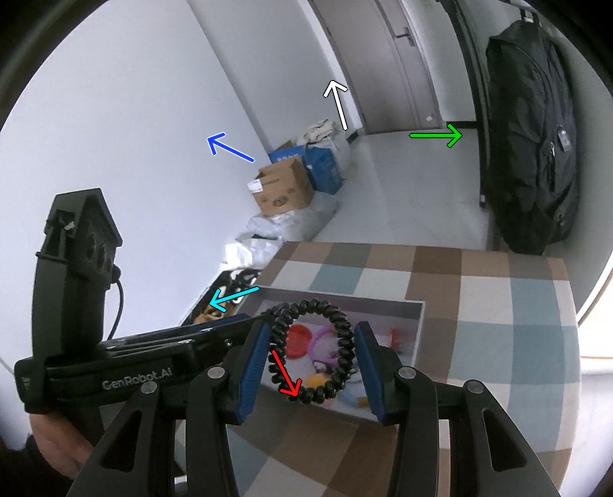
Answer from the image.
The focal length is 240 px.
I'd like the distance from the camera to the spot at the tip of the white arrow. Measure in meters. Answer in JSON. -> {"result_m": 1.74}
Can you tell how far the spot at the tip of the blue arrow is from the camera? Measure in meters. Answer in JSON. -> {"result_m": 0.94}
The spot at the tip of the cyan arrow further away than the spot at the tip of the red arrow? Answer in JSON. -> {"result": true}
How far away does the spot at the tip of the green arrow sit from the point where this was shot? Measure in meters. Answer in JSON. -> {"result_m": 1.54}
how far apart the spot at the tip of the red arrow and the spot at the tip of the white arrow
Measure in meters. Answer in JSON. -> {"result_m": 2.45}
